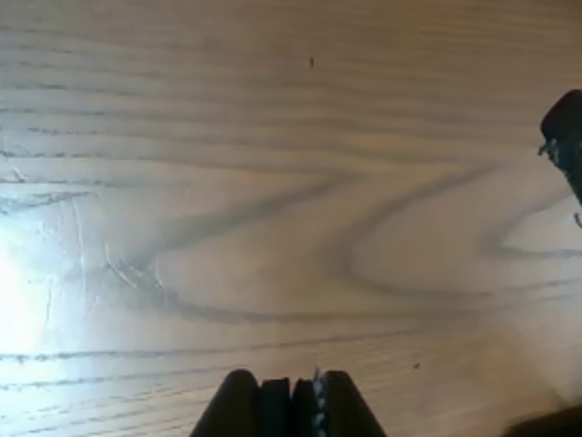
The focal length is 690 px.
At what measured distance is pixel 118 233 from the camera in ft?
0.88

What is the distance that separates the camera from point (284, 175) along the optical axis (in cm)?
29.0

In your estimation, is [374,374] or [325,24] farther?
[374,374]

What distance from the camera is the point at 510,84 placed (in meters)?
0.32

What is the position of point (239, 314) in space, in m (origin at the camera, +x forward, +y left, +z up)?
(0.315, 0.023, -0.043)

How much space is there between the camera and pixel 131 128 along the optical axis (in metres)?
0.25

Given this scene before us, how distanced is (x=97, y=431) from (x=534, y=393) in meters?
0.29

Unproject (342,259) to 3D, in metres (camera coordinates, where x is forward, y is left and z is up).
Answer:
(0.327, -0.024, -0.019)

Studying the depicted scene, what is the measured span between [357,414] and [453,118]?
0.839ft

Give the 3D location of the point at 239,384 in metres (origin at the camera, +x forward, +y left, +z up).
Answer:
(0.088, 0.006, -0.021)

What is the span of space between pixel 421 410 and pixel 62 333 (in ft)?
0.74

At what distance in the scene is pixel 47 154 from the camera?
0.786ft

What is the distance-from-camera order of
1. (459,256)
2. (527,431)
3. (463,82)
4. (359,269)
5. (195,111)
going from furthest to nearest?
1. (527,431)
2. (459,256)
3. (359,269)
4. (463,82)
5. (195,111)

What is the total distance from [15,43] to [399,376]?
0.877ft

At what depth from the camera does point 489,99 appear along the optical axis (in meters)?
0.32

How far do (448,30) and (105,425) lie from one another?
0.23 m

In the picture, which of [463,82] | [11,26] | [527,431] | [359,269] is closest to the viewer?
[11,26]

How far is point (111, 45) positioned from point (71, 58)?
14 mm

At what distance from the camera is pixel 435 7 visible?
28.4 centimetres

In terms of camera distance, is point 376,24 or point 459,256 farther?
point 459,256

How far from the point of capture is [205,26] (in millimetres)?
243

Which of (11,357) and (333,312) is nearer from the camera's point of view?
(11,357)

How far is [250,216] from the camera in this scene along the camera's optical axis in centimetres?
29.2
